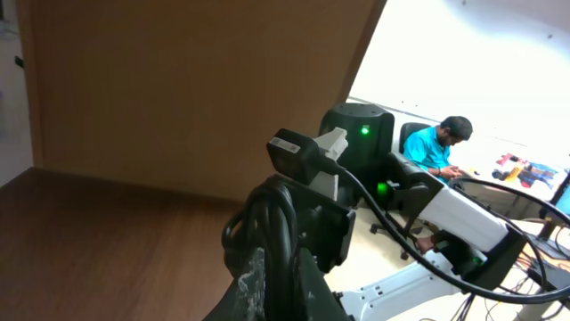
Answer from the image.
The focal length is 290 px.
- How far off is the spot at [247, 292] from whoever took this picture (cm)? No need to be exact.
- Approx. 6 centimeters
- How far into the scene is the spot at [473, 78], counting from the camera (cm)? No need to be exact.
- Approx. 271 centimeters
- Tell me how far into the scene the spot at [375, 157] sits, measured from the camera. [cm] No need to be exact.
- Approx. 33 centimeters
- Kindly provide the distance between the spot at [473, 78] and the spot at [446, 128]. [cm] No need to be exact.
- Approx. 75 centimeters
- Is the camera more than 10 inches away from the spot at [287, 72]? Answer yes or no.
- Yes
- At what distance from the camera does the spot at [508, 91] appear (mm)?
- Approx. 2791 millimeters
